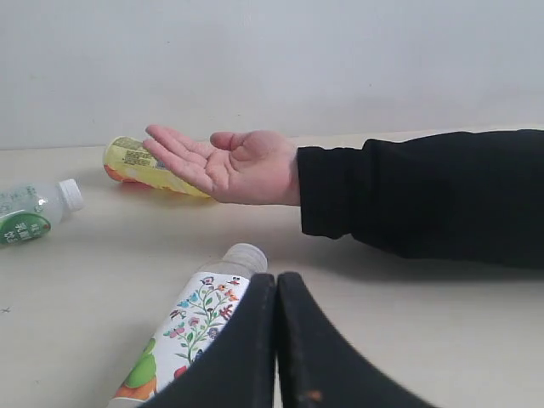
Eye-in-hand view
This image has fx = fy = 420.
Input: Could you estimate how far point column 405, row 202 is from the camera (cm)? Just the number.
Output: 33.0
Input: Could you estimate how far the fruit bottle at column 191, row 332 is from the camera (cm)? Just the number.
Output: 27.6
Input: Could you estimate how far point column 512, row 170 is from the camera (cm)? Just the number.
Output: 31.0
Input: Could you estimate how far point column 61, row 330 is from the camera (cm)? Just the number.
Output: 37.3
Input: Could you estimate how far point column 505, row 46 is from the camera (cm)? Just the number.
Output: 59.2
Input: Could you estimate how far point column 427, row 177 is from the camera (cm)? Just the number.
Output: 32.3
